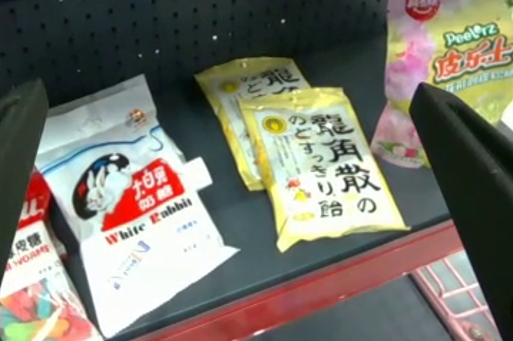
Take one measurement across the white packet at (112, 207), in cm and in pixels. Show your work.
True span ≈ 12.0 cm
Opposite edges: (72, 229), (184, 169)
Span in the image = √((184 − 72)² + (229 − 169)²) = 127 px
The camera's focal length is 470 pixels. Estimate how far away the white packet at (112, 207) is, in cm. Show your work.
Depth = focal length × true span ÷ span in the image = 470 × 12.0 ÷ 127 = 44.4 cm
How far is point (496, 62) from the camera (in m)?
0.46
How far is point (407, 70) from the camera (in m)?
0.45
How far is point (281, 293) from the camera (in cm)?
43.7
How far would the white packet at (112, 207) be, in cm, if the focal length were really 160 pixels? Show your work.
Depth = focal length × true span ÷ span in the image = 160 × 12.0 ÷ 127 = 15.1 cm
